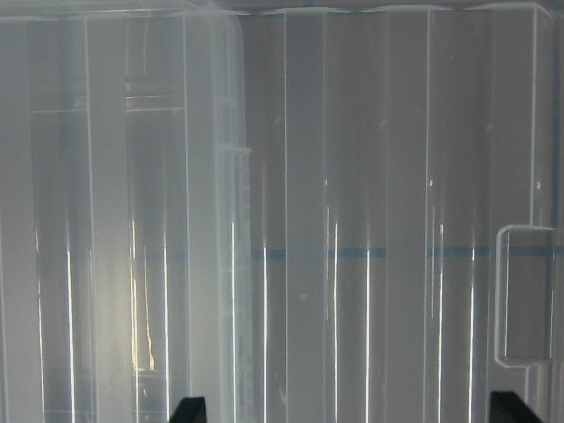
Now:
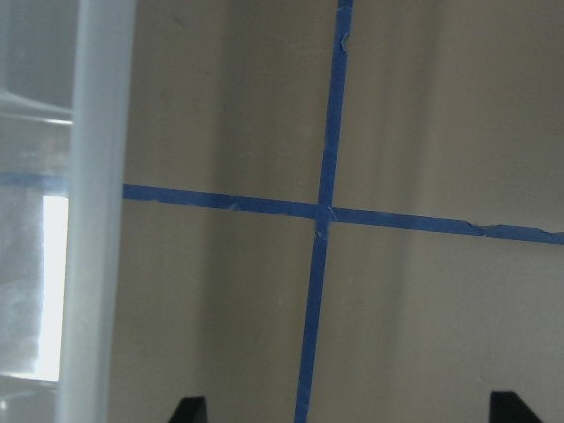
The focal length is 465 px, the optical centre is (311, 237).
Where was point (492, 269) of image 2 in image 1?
out of view
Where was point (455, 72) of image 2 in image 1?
out of view
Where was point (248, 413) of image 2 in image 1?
hidden
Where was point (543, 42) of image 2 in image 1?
out of view
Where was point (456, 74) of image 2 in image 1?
out of view
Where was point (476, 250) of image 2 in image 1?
out of view
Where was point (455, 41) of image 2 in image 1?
out of view
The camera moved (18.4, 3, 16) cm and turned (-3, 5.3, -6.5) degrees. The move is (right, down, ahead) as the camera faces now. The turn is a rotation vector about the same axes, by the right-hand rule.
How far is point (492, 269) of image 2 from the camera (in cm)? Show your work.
Same point in image 1: out of view, so can't triangulate
Depth ≈ 33.4 cm
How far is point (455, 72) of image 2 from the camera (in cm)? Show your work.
Same point in image 1: out of view, so can't triangulate
Depth ≈ 31.5 cm
